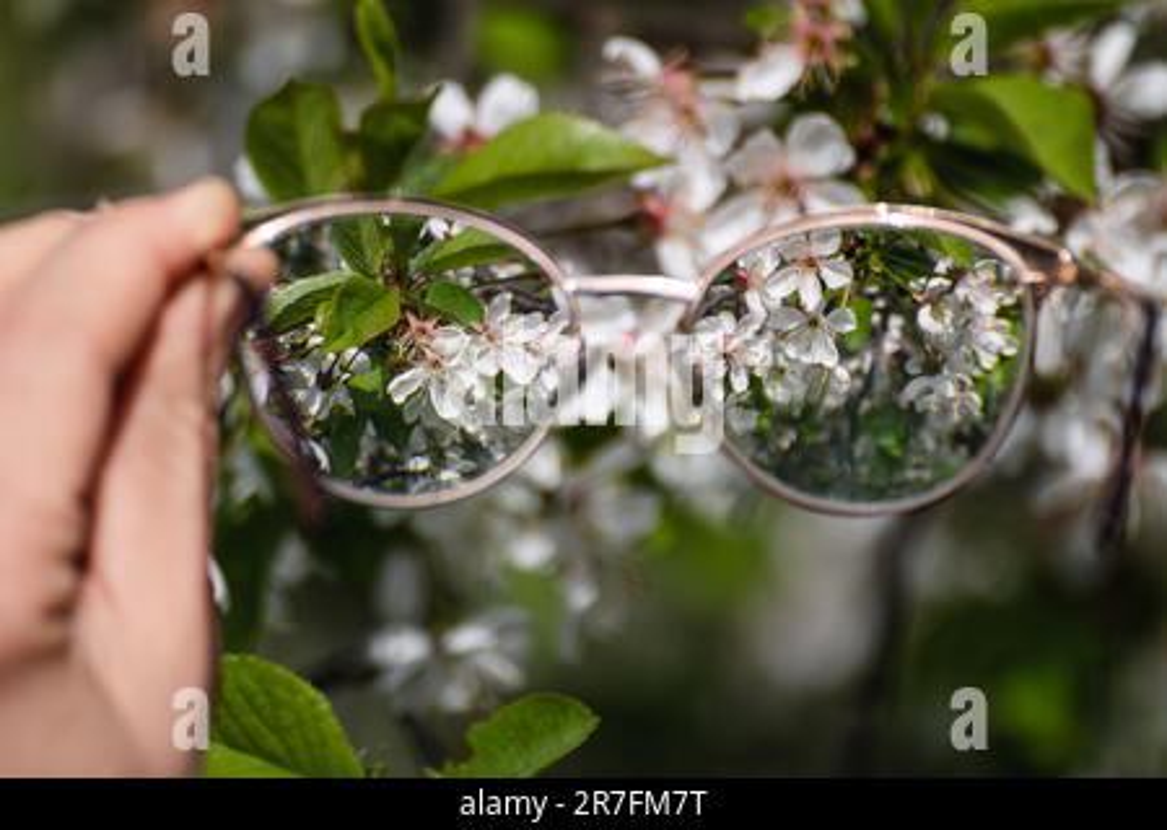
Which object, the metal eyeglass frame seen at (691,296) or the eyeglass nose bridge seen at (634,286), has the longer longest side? The metal eyeglass frame.
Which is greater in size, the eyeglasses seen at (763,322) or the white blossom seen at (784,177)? The eyeglasses.
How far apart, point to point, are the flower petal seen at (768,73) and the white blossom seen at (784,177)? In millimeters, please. 19 millimetres.
